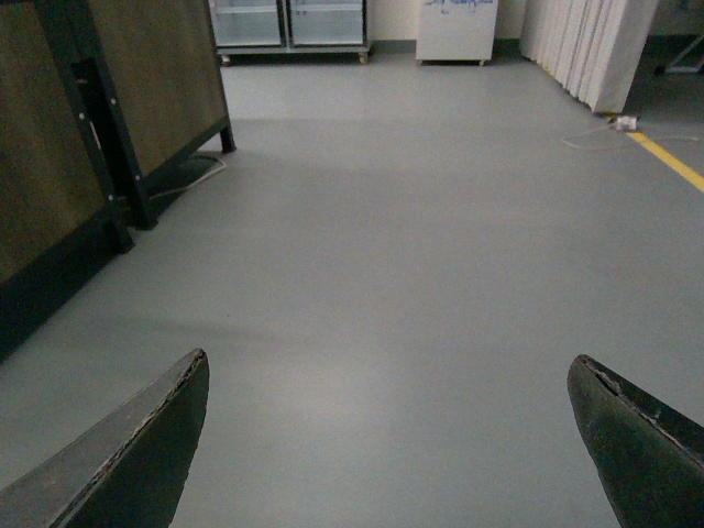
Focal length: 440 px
Order the dark wood-panelled stand located at (99, 121) and point (633, 468) by distance to the camera: which is closest?
point (633, 468)
Tell me which of point (6, 102) and point (105, 84) is more distant from the lens.
point (105, 84)
how far away is point (111, 81) from the camera in this shot
Measure in millimeters. Number only.
1034
What's the z-distance of point (156, 499) from the camera? Measure in millimeters. Number only.
78
If I'm looking through this camera, how far away is point (682, 465)? Measure in millimeters. Number only.
69
Can you measure the dark wood-panelled stand located at (99, 121) to point (105, 84)? Measure in millimeters. Number only.
90
